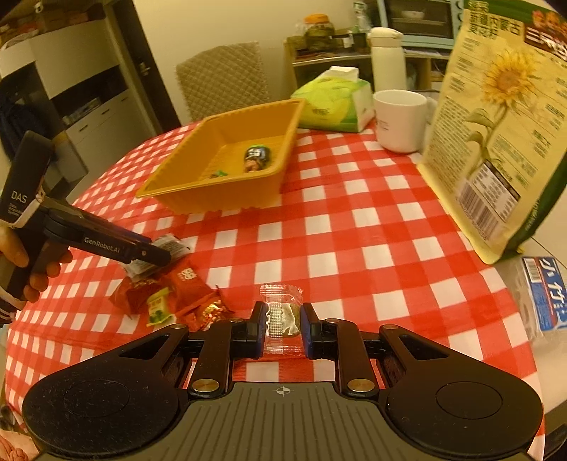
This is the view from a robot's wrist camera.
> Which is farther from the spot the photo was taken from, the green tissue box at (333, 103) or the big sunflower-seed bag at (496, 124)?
The green tissue box
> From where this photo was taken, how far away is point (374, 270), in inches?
9.4 in
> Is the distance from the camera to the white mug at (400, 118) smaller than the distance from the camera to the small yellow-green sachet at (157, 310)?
No
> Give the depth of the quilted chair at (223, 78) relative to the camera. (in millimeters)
1071 mm
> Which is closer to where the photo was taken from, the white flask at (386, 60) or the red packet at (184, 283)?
The red packet
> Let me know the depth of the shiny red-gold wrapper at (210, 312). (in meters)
0.228 m
